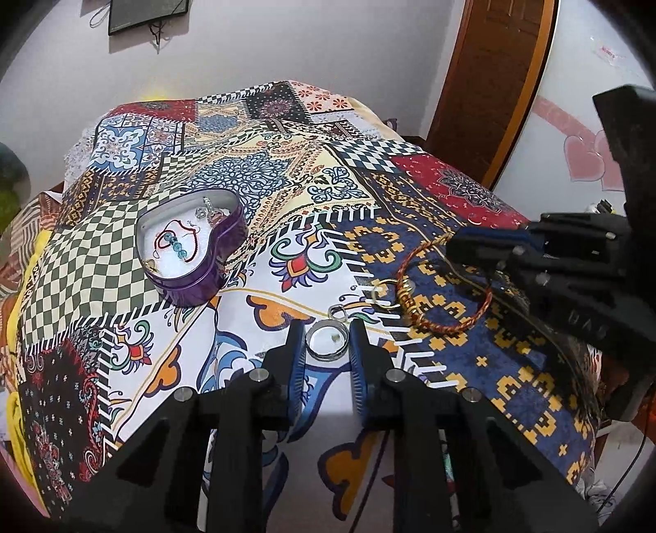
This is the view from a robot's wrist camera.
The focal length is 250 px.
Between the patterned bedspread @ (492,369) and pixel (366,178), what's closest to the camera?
the patterned bedspread @ (492,369)

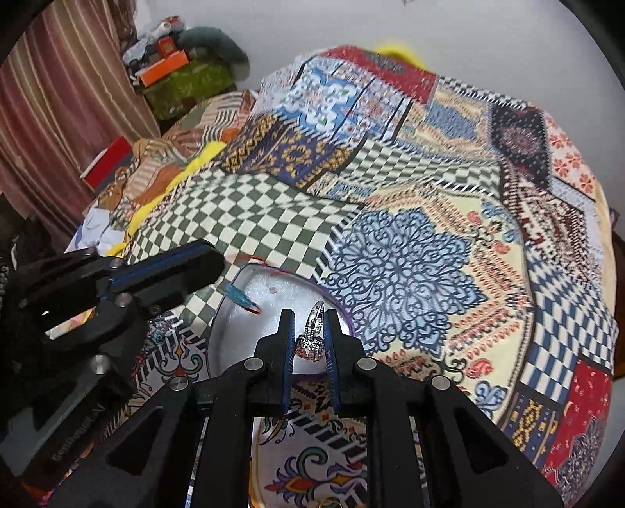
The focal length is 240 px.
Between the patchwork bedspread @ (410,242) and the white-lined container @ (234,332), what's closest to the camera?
the white-lined container

